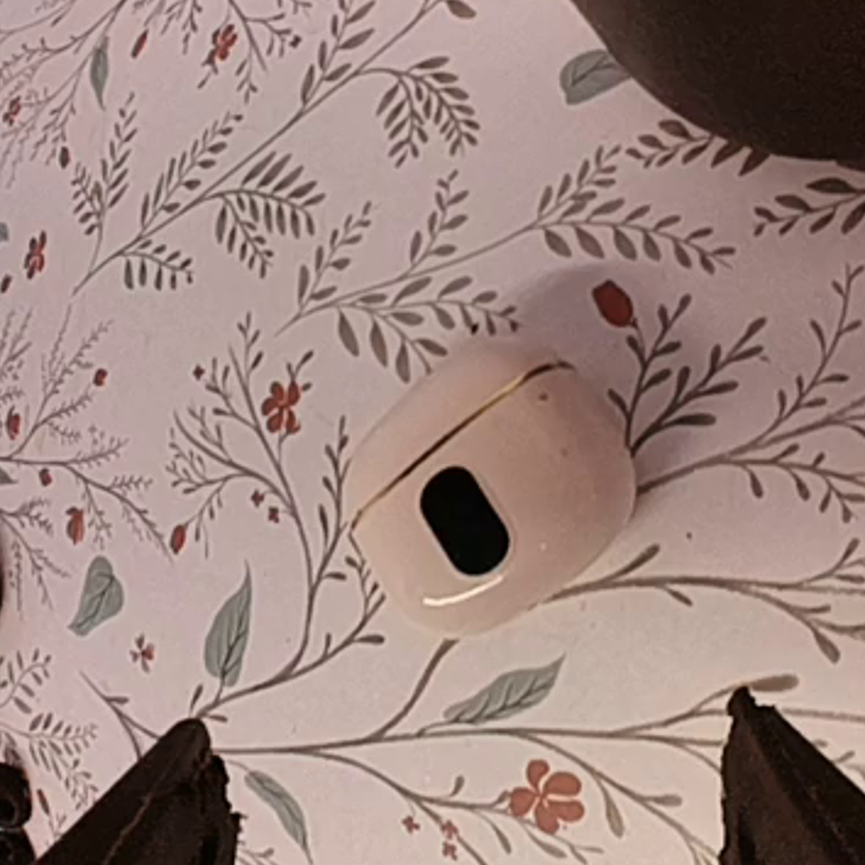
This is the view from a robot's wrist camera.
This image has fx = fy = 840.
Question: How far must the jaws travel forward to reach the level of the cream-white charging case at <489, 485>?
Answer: 49 millimeters

